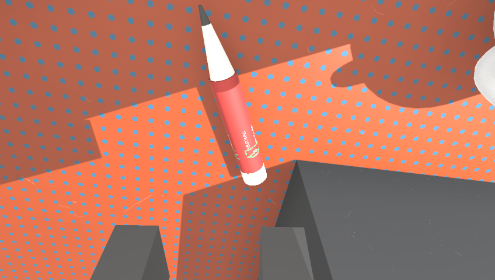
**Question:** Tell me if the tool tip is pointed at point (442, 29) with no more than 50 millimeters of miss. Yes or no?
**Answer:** No.

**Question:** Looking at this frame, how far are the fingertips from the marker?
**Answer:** 92 millimeters.

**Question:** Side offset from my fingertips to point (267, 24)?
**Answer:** 20 millimeters right.

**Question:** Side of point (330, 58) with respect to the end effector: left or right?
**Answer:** Right.

